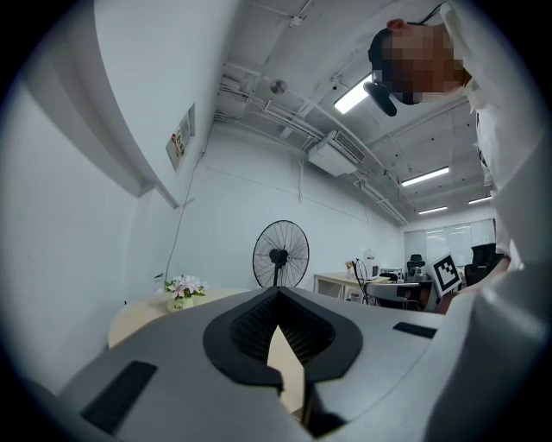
<question>distance from camera to the flower pot located at (184, 288)?</question>
<answer>0.45 m.</answer>
<question>Tell me the distance between the camera and the spot at pixel (351, 130).</question>
<answer>2.09 m.</answer>
<question>Depth reading at the spot at pixel (391, 190)?</question>
<answer>3.72 m.</answer>
<question>Compute the depth of the spot at pixel (181, 140) in camera coordinates.</question>
<answer>0.97 m.</answer>
<question>The flower pot located at (184, 288) and the spot at pixel (331, 211): distance?</question>
<answer>2.86 m.</answer>
